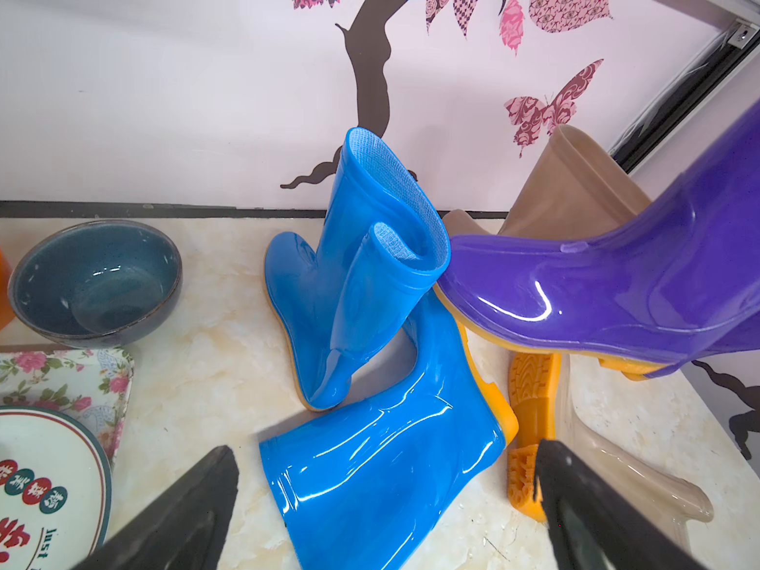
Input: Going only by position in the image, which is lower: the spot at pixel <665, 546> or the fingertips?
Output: the spot at pixel <665, 546>
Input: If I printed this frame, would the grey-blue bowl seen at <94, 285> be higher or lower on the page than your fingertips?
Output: higher
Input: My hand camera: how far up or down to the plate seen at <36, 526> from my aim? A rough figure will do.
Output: 20 cm down
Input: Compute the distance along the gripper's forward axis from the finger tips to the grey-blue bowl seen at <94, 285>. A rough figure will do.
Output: 26 cm
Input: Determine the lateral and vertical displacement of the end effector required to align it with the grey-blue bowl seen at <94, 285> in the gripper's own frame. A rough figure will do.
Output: 33 cm left, 8 cm down
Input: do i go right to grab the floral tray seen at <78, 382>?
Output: no
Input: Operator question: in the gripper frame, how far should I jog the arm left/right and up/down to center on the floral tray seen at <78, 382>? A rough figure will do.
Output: 31 cm left, 15 cm down
